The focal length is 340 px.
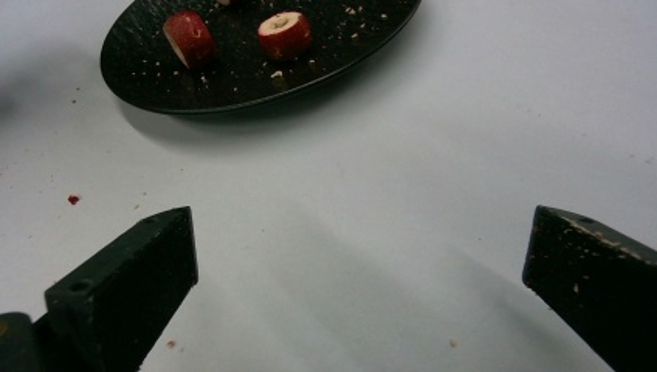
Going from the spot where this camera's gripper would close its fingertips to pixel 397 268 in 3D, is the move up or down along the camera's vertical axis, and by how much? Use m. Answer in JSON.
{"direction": "down", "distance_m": 0.024}

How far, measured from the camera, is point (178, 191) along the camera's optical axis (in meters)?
0.16

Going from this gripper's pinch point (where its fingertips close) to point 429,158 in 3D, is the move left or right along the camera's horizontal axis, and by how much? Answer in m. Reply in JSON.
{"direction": "right", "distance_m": 0.036}

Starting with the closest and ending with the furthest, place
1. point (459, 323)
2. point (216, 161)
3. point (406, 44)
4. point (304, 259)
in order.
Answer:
1. point (459, 323)
2. point (304, 259)
3. point (216, 161)
4. point (406, 44)

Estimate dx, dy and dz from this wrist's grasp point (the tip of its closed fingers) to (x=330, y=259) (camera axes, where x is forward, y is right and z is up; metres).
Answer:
(0.016, -0.008, -0.022)

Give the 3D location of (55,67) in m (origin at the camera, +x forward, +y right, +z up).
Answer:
(0.266, -0.218, 0.094)

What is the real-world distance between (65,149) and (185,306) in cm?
14.3

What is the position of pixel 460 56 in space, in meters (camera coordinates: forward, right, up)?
(0.182, 0.072, 0.070)

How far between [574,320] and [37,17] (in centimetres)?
47.6

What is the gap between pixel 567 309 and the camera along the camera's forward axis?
0.07m

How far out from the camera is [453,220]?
128mm

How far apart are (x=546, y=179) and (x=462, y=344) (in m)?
0.07

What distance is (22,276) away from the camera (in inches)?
5.97

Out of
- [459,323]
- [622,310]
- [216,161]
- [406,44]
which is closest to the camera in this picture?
[622,310]

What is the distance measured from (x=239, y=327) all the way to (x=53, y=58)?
295mm

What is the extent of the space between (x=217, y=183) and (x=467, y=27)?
6.53 inches

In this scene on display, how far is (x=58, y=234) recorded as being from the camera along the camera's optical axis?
0.16 meters

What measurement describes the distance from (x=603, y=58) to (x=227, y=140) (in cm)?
19.1

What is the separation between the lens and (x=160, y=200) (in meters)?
0.16

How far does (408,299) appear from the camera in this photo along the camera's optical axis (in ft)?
0.38

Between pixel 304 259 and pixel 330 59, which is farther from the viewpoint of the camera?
pixel 330 59

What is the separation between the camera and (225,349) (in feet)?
0.38

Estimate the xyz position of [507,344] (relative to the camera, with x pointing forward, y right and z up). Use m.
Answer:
(0.102, 0.055, -0.048)

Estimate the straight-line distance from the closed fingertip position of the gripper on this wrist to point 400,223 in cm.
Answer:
2.9

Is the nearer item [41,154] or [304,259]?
[304,259]

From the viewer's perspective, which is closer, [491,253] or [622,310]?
[622,310]

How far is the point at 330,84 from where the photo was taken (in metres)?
0.19
